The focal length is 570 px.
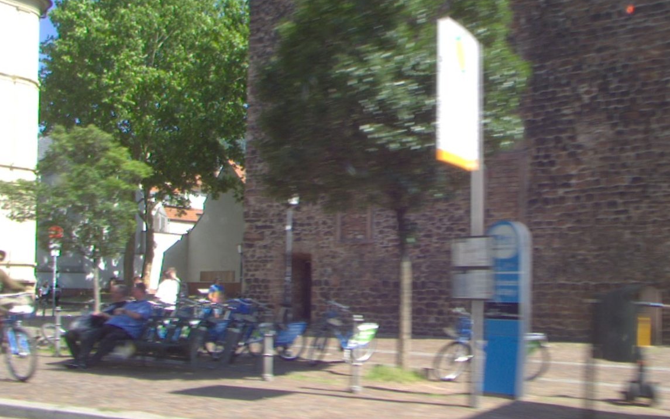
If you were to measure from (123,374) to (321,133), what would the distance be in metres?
4.49

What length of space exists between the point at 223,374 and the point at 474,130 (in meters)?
5.02

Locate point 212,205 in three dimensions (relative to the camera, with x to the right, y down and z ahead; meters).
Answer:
(-11.52, -0.27, 57.17)

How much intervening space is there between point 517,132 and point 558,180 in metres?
7.12

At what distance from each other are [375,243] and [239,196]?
29.7 meters

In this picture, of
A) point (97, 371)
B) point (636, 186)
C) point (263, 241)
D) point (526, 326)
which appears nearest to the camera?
point (526, 326)

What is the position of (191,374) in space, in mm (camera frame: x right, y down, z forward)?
(-2047, 2293, 8478)

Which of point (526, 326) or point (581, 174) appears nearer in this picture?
point (526, 326)

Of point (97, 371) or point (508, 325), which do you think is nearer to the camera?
point (508, 325)

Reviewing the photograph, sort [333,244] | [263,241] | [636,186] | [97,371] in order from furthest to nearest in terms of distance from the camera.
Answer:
1. [263,241]
2. [333,244]
3. [636,186]
4. [97,371]

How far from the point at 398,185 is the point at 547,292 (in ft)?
28.8

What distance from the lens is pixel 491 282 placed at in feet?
19.2

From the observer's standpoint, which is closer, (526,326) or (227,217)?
(526,326)

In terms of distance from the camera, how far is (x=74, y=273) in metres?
51.8

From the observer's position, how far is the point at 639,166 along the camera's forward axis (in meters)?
14.0

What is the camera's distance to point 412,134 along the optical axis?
7452 millimetres

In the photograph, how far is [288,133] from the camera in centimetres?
998

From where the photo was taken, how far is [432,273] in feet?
55.2

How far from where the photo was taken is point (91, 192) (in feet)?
42.2

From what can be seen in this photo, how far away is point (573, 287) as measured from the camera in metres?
14.5

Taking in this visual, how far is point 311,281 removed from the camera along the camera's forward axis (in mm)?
21405

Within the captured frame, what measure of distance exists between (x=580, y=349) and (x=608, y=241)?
294 centimetres

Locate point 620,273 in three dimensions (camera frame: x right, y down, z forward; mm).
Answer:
(7325, 1543, 13901)
